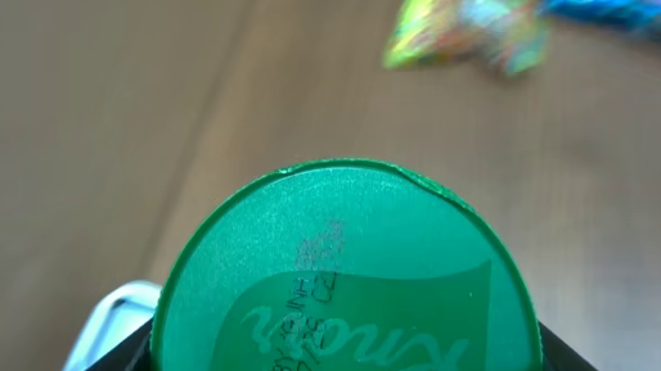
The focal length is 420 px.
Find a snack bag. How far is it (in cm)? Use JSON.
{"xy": [470, 7], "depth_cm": 43.3}
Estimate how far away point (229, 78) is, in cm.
55.9
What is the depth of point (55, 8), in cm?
33.6
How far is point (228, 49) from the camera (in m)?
0.560
